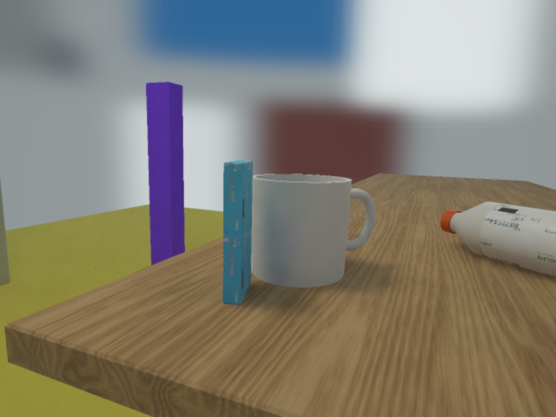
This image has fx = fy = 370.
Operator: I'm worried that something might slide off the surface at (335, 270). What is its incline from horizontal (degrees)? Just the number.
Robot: 87
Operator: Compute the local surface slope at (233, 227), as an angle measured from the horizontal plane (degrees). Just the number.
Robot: 90
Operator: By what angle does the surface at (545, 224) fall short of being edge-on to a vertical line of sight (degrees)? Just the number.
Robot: 43
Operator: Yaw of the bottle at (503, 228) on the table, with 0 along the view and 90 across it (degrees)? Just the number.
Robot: 28
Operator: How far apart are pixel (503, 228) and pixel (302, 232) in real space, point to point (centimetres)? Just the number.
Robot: 23
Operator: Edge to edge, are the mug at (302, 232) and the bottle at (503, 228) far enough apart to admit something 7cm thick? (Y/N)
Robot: Y.
